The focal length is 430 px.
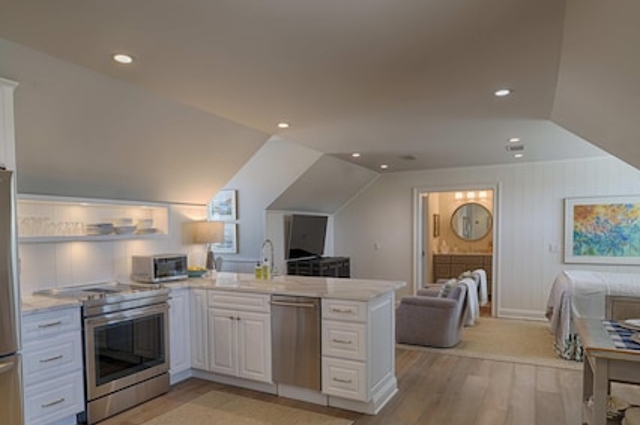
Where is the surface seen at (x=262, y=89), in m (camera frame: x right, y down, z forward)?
(-0.45, -0.94, 3.42)

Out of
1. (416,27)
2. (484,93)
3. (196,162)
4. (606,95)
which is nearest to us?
(416,27)

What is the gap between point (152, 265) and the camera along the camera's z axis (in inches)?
162

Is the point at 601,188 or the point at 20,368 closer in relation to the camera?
the point at 20,368

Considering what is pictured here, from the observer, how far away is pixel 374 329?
11.1ft

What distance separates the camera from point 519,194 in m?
7.00

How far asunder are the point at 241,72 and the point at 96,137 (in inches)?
55.0

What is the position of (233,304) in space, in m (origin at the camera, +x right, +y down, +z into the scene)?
(-0.80, 0.85, 3.87)

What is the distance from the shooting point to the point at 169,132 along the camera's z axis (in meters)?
3.98

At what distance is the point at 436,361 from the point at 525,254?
316 cm

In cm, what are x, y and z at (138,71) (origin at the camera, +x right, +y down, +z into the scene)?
(-125, -96, 302)

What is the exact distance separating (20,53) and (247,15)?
4.89 ft

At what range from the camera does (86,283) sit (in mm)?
3917

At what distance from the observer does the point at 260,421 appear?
3166mm

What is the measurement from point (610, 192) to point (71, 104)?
6.85 meters

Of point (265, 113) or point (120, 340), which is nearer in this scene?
point (120, 340)

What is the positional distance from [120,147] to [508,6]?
3120mm

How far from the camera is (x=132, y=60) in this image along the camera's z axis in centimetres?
285

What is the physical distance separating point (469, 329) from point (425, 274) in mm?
2055

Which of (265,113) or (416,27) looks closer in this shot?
(416,27)

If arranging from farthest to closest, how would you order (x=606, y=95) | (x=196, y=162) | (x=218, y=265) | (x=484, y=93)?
(x=218, y=265), (x=196, y=162), (x=484, y=93), (x=606, y=95)

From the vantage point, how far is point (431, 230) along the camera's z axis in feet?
29.0

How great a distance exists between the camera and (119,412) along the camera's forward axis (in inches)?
130
